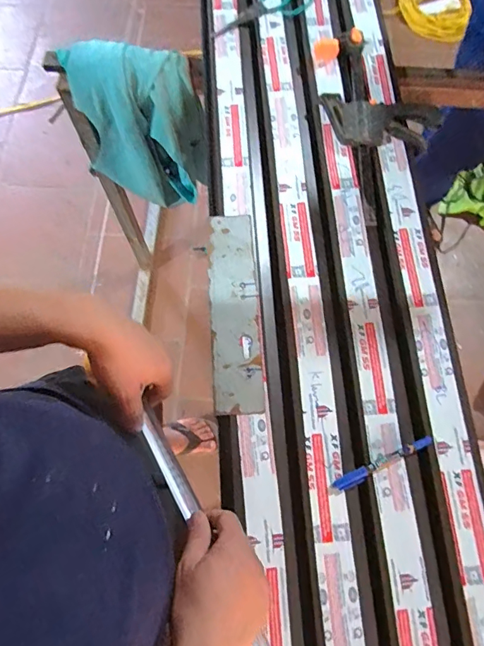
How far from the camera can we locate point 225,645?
38.5 centimetres

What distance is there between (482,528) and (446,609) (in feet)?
0.338

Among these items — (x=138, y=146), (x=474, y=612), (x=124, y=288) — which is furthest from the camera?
(x=124, y=288)

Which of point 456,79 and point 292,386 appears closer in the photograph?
point 292,386

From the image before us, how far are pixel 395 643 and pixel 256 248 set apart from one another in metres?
0.527

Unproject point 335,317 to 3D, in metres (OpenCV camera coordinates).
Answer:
(0.133, -0.008, 0.630)

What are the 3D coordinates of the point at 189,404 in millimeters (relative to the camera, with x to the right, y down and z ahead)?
(-176, 273, 1481)

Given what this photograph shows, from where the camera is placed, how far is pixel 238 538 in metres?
0.442

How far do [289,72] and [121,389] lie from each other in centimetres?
63.7

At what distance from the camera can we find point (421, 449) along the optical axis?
0.569 metres

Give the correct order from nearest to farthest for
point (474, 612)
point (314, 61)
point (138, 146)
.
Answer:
point (474, 612) < point (314, 61) < point (138, 146)

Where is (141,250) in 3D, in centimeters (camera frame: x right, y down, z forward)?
(-35.4, -25.4, 155.8)

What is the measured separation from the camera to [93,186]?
67.19 inches

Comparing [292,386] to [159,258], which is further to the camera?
[159,258]

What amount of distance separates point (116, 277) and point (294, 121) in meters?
1.068

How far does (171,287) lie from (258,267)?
101.5 centimetres

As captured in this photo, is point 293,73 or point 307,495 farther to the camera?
point 293,73

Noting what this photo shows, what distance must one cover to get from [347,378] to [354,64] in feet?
1.782

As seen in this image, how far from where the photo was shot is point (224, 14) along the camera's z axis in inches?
32.57

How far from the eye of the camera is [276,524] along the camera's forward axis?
1.773 ft

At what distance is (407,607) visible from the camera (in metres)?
0.516

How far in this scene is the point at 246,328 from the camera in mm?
622

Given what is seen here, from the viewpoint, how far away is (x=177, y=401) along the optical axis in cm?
148.4
